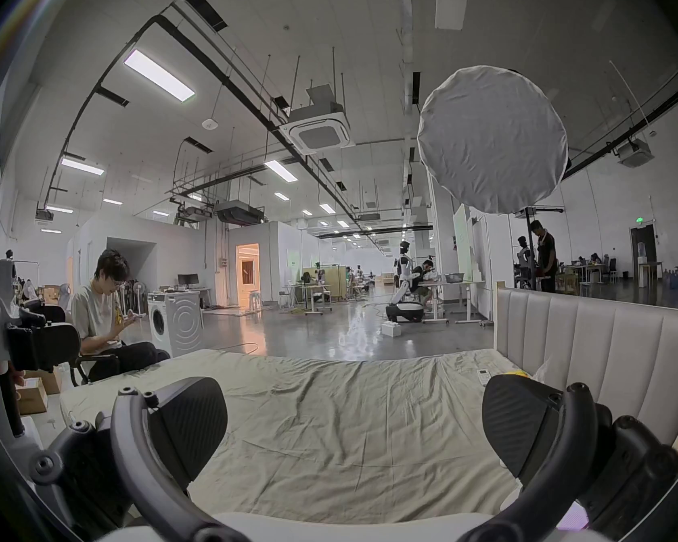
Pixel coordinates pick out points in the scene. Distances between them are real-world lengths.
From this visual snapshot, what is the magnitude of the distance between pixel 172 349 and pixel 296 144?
3.752m

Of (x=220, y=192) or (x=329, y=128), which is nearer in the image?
(x=329, y=128)

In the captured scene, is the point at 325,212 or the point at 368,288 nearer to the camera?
the point at 368,288

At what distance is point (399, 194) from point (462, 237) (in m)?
4.386

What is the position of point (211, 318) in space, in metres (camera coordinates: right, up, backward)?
(-3.551, -1.319, -5.662)

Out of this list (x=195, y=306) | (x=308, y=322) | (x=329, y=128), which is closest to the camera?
(x=195, y=306)

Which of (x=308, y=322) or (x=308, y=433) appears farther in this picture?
(x=308, y=322)

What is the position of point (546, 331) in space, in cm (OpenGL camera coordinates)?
(75.4, -22.6, -58.7)

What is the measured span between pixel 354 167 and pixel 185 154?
614.2cm

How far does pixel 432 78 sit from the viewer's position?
143.14 inches

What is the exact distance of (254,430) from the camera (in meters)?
0.595

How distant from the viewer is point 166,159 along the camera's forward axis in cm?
588.2

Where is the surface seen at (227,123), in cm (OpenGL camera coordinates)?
(-319.3, 409.0, -507.8)

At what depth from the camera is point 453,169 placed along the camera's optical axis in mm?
1143

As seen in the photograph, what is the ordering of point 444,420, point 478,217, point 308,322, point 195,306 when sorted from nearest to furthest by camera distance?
1. point 444,420
2. point 195,306
3. point 478,217
4. point 308,322

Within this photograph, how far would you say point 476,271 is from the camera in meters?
3.516

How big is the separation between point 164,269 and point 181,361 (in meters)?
6.783

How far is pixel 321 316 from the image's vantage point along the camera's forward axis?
18.404ft

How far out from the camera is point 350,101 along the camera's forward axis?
187.45 inches

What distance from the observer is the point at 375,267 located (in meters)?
7.481

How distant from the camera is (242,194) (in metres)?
7.710

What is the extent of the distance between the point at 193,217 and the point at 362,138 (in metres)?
6.453

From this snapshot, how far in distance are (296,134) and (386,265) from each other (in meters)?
5.085
